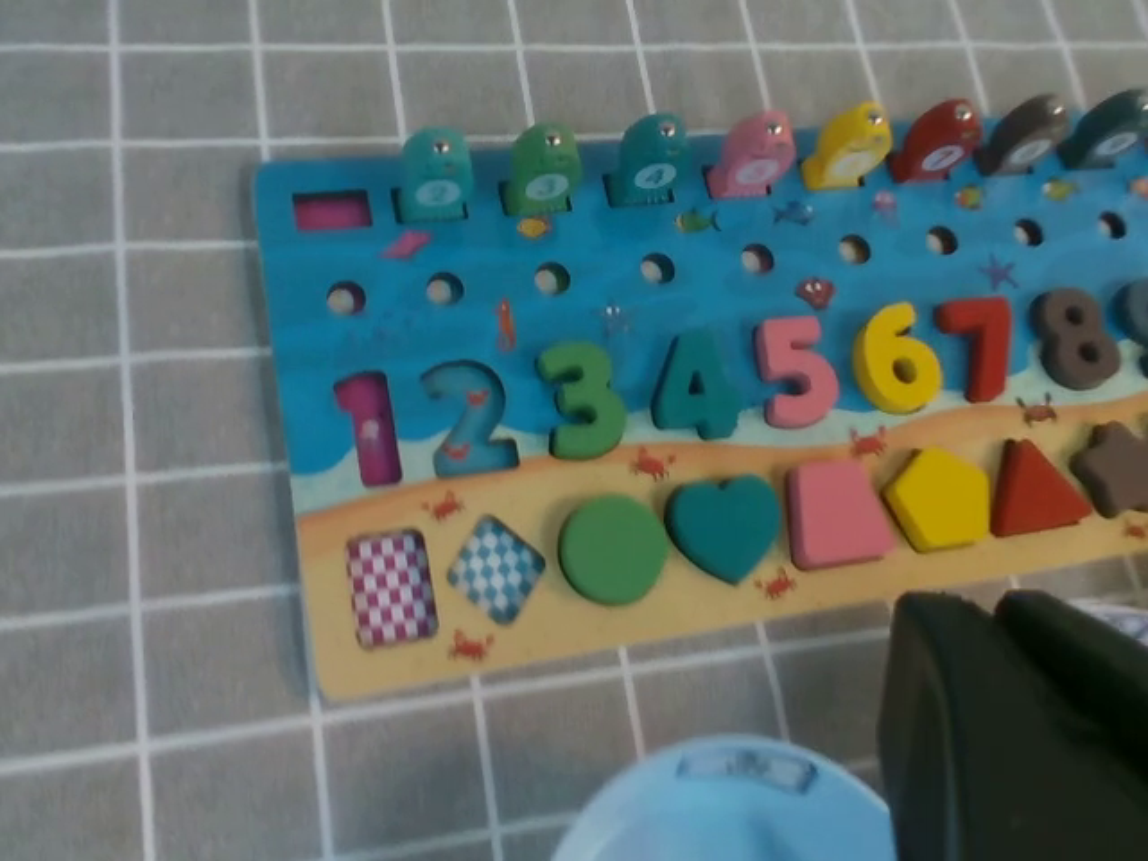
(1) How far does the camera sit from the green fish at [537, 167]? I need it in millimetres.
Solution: 364
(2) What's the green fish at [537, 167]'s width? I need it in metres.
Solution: 0.024
